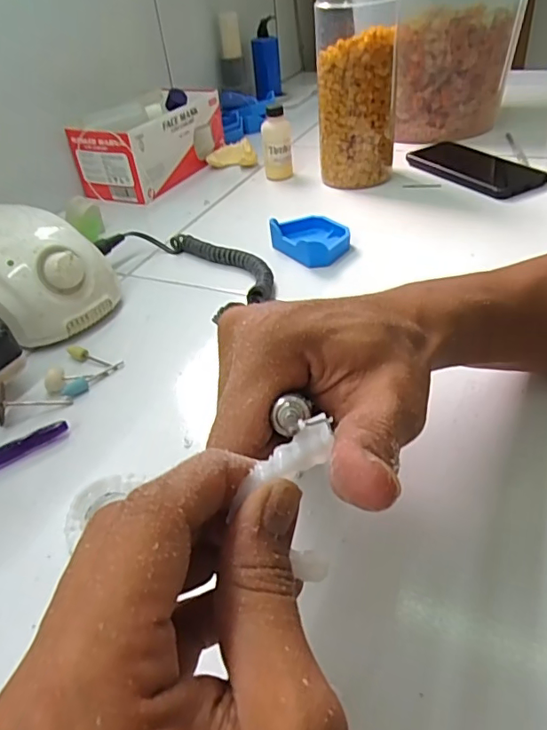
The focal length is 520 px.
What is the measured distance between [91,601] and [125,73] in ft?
3.010

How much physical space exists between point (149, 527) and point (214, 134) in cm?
71.4

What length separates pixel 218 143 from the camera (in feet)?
2.466

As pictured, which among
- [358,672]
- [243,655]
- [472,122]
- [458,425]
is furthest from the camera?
[472,122]

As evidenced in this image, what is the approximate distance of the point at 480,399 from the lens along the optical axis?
33.8 cm

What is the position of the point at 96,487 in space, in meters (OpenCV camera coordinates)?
(-0.102, 0.070, 0.298)

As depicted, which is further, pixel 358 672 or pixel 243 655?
pixel 358 672

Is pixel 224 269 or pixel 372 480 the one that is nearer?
pixel 372 480

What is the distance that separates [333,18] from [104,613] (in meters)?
0.600

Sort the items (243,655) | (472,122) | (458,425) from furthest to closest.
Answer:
1. (472,122)
2. (458,425)
3. (243,655)

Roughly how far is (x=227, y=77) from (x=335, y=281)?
0.629 metres

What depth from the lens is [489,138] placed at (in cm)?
72.2

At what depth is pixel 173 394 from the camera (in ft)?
1.215

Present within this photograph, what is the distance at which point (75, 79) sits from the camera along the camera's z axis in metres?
0.866

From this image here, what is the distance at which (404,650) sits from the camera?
0.224 meters

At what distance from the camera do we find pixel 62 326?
16.46 inches

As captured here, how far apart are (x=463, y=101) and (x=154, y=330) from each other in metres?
0.553

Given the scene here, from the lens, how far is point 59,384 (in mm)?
378

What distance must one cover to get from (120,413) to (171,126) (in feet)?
1.494

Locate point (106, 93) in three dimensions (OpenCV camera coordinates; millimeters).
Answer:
(-288, -467, 889)

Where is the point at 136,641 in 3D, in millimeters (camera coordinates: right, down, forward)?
(-31, 62, 116)

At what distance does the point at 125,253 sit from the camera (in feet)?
1.735

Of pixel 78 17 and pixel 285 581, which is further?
pixel 78 17
